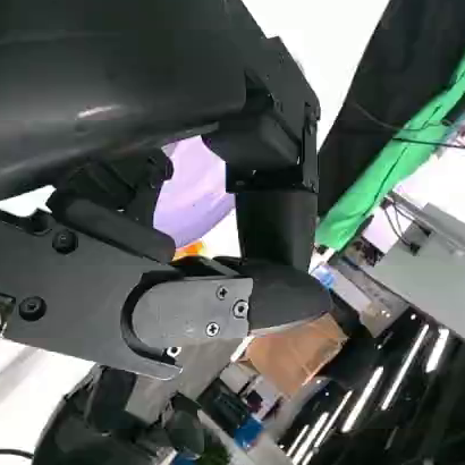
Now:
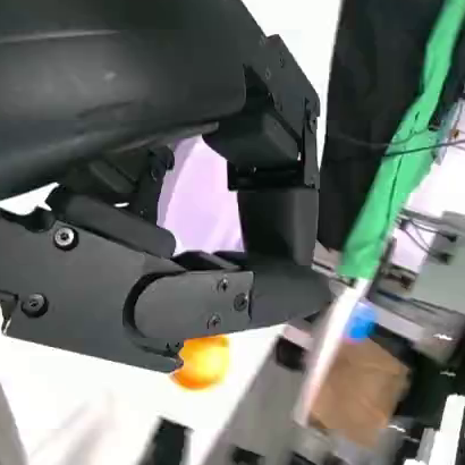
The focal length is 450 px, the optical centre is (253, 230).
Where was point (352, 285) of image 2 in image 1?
[322, 252]
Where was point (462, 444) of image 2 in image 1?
[367, 408]
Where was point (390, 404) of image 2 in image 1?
[318, 364]
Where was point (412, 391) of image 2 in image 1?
[342, 357]
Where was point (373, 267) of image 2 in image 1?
[346, 240]
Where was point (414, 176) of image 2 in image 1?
[413, 165]
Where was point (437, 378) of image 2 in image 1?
[365, 350]
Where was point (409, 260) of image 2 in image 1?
[379, 238]
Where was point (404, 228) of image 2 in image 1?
[384, 207]
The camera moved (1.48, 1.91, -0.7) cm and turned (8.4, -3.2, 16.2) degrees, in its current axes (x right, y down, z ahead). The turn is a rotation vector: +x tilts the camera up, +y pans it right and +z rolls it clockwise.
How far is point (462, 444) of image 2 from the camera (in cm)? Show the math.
In image 1: (367, 408)
Lens distortion: small
Without the rotation = (367, 408) rotated by (-8.4, 3.2, -16.2) degrees = (462, 446)
Parallax in y = 446 - 444 = 2 px, too small to triangulate
Depth: about 505.0 cm
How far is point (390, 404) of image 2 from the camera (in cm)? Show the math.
In image 1: (318, 364)
Lens distortion: small
Without the rotation = (318, 364) rotated by (-8.4, 3.2, -16.2) degrees = (395, 412)
Parallax in y = 412 - 404 = 8 px, too small to triangulate
Depth: about 141.1 cm
